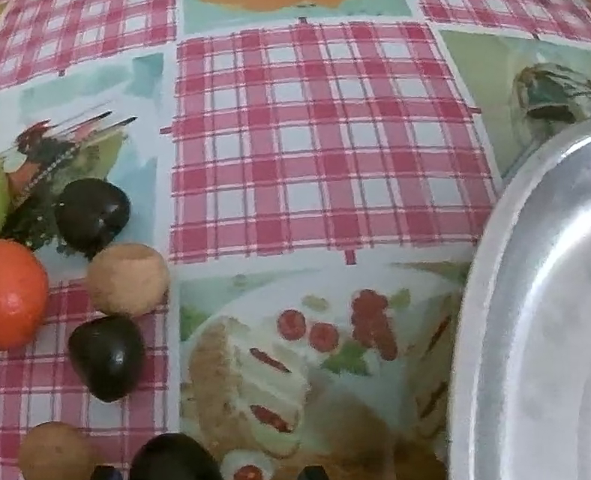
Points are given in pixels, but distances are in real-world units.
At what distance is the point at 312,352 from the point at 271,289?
24mm

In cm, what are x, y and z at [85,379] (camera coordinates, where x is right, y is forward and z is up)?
(-6.2, 12.1, -4.0)

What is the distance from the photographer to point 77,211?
14.5cm

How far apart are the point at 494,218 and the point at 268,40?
13.4 cm

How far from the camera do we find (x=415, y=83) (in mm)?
186

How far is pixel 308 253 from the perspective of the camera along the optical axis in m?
0.152

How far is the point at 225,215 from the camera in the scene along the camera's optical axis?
0.160 m

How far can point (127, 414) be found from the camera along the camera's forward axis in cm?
13.0

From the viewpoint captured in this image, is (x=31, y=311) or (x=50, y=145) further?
(x=50, y=145)

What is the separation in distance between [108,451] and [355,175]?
127mm

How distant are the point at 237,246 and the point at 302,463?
7.3 cm

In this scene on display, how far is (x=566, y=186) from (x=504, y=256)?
0.048 metres

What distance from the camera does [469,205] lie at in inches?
6.26

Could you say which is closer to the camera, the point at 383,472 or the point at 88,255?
the point at 383,472

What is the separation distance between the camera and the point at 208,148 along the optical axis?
0.571 ft

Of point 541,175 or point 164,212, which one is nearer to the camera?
point 541,175

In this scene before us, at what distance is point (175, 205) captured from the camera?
163 millimetres

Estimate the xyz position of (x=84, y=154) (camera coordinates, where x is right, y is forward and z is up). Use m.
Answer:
(-0.086, 0.179, 0.040)

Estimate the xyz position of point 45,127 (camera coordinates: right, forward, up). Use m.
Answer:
(-0.112, 0.190, 0.060)

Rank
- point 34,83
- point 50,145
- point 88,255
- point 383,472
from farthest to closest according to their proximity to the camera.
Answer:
point 34,83 → point 50,145 → point 88,255 → point 383,472

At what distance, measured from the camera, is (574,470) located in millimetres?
116

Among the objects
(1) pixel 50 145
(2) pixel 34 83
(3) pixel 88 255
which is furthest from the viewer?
(2) pixel 34 83

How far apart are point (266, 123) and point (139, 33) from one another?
9.7 centimetres
